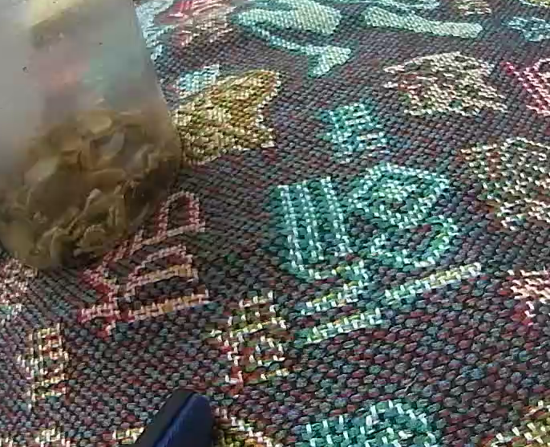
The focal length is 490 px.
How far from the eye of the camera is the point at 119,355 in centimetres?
13.4

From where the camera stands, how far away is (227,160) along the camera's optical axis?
6.98 inches

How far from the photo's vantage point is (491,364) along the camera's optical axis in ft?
0.348

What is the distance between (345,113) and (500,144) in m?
0.059

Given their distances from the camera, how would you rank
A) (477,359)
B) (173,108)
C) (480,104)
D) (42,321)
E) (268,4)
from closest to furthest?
1. (477,359)
2. (42,321)
3. (480,104)
4. (173,108)
5. (268,4)

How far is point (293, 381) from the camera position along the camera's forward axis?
117mm

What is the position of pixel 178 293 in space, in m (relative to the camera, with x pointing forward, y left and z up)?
(0.143, 0.029, -0.020)

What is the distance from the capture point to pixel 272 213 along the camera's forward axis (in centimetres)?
15.5

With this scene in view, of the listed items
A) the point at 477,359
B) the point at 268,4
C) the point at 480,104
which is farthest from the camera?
the point at 268,4

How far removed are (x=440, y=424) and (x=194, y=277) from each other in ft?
0.266

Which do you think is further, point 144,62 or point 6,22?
point 144,62

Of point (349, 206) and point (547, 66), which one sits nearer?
point (349, 206)

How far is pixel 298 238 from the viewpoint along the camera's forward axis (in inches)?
5.74

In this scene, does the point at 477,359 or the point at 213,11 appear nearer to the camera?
the point at 477,359

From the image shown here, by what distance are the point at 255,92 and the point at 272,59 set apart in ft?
0.089

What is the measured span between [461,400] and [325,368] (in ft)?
0.110

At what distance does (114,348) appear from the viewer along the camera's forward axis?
136 millimetres

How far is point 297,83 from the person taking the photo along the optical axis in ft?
0.664

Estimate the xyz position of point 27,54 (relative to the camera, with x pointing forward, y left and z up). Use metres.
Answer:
(0.118, 0.070, 0.045)

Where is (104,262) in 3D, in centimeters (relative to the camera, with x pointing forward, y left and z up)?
(15.9, 5.8, -1.2)

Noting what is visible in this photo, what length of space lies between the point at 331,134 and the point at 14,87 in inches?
4.26

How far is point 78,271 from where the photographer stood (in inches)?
6.29
